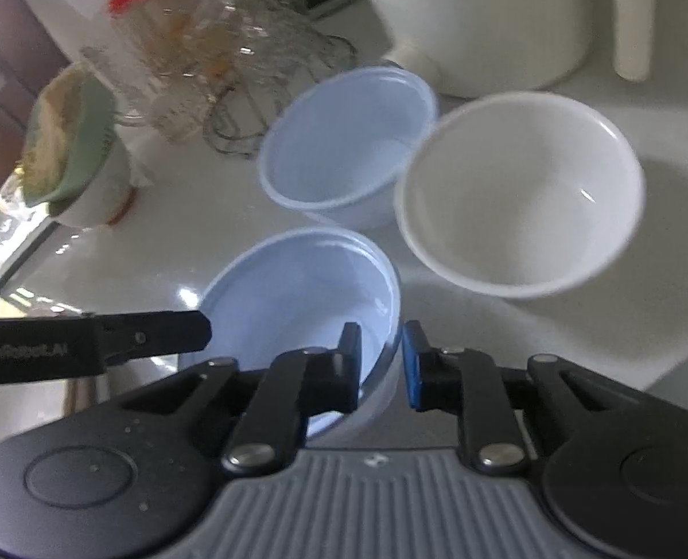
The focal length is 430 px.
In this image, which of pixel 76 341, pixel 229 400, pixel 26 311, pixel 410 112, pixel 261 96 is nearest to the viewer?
pixel 229 400

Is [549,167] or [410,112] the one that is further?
[410,112]

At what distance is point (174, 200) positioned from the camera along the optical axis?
37.5cm

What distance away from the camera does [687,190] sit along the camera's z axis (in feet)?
0.58

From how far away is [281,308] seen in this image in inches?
8.12

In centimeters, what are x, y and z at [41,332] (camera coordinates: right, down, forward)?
(-9.4, 1.9, 10.7)

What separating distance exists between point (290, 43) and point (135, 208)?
243 millimetres

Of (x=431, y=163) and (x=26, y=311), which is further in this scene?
(x=26, y=311)

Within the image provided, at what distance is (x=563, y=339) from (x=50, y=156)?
0.43m

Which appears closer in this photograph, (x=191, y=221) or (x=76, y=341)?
(x=76, y=341)

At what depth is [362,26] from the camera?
37.9 centimetres

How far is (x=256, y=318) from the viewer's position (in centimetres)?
20.4

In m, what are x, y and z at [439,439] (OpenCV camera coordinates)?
(0.045, 0.079, 0.194)

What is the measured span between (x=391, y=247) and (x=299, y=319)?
7.8 centimetres

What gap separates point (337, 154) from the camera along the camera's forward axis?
29.8cm

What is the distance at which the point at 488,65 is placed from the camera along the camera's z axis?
0.23 metres

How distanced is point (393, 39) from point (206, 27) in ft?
0.45

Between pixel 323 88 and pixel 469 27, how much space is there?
110 millimetres

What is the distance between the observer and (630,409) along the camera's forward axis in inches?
2.36

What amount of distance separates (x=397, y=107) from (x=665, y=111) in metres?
0.19

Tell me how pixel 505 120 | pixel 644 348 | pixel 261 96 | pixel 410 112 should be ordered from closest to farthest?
pixel 644 348, pixel 505 120, pixel 410 112, pixel 261 96

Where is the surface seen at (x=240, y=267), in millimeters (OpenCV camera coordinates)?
(-49, -5, 199)

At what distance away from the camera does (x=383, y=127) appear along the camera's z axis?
0.29 m
